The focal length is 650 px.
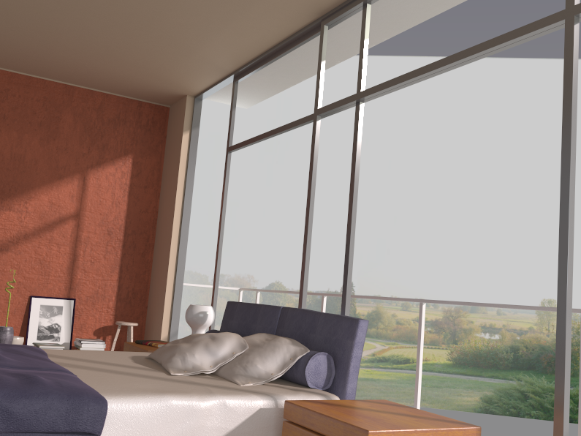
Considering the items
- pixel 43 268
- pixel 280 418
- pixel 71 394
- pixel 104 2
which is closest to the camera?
pixel 71 394

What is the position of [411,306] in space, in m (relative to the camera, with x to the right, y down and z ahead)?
(4.31, 3.13, 22.99)

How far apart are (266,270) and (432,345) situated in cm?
654

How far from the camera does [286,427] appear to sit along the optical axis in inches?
112

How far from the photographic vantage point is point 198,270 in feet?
80.5

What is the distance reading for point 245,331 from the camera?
4373 mm

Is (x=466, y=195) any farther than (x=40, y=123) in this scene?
Yes

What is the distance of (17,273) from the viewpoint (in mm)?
6791

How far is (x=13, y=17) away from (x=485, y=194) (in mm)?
19911

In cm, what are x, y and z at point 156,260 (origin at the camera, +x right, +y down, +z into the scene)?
(-151, 48, 737)

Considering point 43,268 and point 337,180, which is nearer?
point 43,268

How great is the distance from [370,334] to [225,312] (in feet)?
62.3

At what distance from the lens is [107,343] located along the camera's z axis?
719 cm

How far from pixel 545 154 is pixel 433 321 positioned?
7.13 metres

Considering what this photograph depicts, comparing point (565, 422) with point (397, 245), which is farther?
point (397, 245)

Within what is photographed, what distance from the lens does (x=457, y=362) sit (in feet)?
73.7

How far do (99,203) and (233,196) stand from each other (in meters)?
17.5

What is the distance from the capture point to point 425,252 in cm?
2315

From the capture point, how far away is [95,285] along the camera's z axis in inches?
282

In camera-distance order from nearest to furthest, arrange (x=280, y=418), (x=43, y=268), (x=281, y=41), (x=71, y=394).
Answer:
(x=71, y=394) → (x=280, y=418) → (x=281, y=41) → (x=43, y=268)

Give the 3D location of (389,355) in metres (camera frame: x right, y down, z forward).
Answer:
(3.51, 4.86, 22.88)

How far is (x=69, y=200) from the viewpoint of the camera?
23.3 ft

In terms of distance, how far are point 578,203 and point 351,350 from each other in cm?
2152
